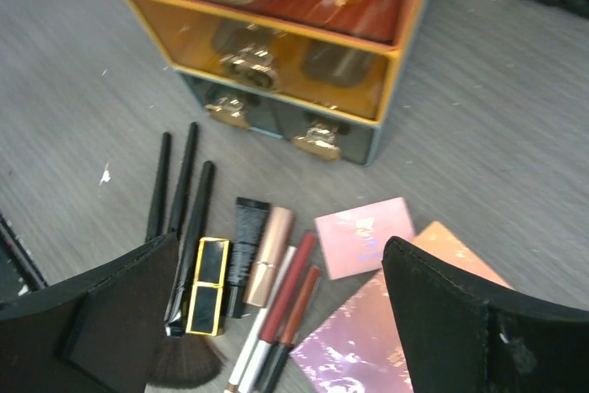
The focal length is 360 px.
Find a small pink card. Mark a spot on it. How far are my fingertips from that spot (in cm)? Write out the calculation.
Where the fingertips would meet: at (277, 244), depth ≈ 14.9 cm
Small pink card: at (357, 229), depth ≈ 28.3 cm
Forward = object depth − fingertip depth = 28.3 − 14.9 = 13.4 cm
Right of the fingertips ≈ 6.1 cm
Down from the fingertips ≈ 0.5 cm
Straight-line distance = √(forward² + right² + down²) = √(13.4² + 6.1² + 0.5²) = 14.7 cm
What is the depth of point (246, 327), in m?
0.283
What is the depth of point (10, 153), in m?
0.362
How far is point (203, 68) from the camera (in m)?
0.252
